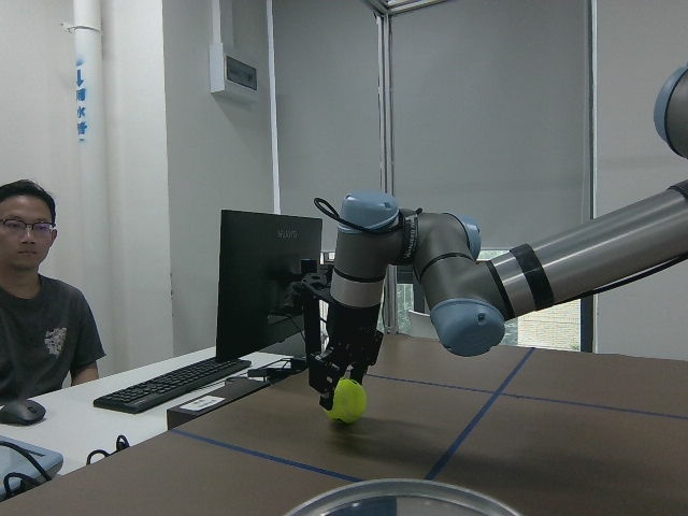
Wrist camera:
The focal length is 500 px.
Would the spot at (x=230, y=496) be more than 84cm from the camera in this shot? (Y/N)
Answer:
N
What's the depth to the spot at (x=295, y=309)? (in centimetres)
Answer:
approximately 130.5cm
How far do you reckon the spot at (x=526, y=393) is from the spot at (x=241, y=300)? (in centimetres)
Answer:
approximately 59.4cm
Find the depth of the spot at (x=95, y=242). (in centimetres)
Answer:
approximately 235.2cm
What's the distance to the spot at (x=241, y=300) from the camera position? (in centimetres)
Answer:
approximately 106.9cm
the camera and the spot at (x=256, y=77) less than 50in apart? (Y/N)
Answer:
N
